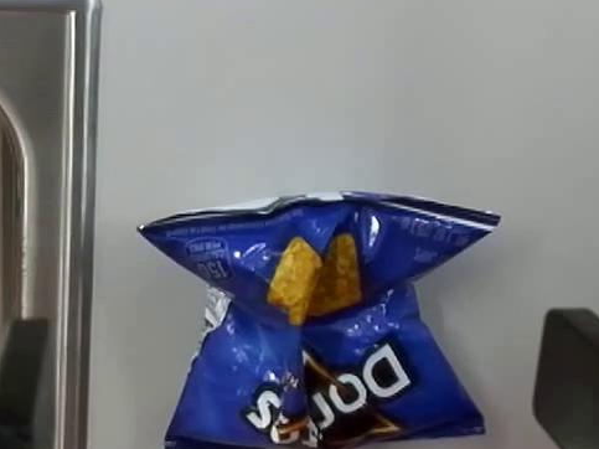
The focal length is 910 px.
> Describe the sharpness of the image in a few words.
Slightly soft and blurry
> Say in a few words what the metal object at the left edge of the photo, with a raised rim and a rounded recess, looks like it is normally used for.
Probably washing things, as a sink
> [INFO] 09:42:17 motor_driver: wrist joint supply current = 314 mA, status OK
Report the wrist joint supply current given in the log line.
314 mA
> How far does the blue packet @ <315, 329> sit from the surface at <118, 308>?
About 3.7 in
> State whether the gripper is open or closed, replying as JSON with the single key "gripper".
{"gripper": "open"}
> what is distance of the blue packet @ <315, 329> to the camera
About 14.8 in
